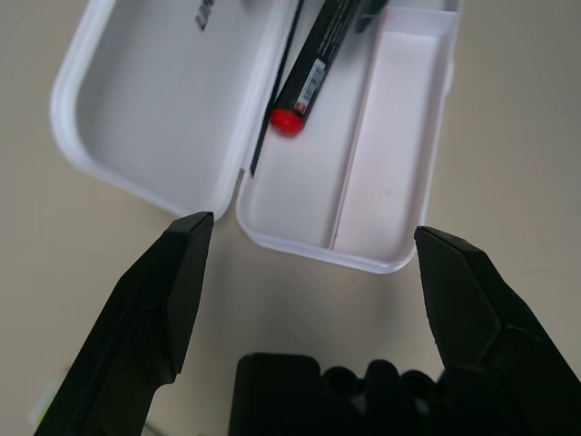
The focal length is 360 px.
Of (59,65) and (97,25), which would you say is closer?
(97,25)

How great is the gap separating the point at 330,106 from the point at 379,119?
25 mm

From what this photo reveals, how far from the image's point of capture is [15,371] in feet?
0.558

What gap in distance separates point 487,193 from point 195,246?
0.430ft

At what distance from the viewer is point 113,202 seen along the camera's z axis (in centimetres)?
18.2

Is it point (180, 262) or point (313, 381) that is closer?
point (313, 381)

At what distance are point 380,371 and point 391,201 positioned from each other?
0.361 feet

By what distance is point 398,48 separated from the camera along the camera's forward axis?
0.589 ft

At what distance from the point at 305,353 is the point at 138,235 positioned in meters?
0.098

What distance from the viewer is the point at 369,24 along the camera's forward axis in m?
0.185

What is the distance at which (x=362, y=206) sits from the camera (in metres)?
0.164

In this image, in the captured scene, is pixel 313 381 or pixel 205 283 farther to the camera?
pixel 205 283

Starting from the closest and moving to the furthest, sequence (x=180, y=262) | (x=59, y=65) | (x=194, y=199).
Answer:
(x=180, y=262) → (x=194, y=199) → (x=59, y=65)

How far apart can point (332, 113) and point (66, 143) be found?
0.121m

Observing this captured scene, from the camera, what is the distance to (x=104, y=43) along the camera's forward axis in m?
0.096

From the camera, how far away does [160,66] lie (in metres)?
0.117

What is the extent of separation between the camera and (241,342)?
15.9cm

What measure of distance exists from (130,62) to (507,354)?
0.123 m

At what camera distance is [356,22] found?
18.5cm

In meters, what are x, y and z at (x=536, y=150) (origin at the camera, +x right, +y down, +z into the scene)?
(0.113, -0.032, 0.162)

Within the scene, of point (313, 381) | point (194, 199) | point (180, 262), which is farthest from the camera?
point (194, 199)

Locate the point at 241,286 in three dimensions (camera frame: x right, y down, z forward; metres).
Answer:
(-0.022, 0.030, 0.165)

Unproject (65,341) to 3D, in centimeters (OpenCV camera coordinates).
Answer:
(-10.7, 5.8, 17.0)
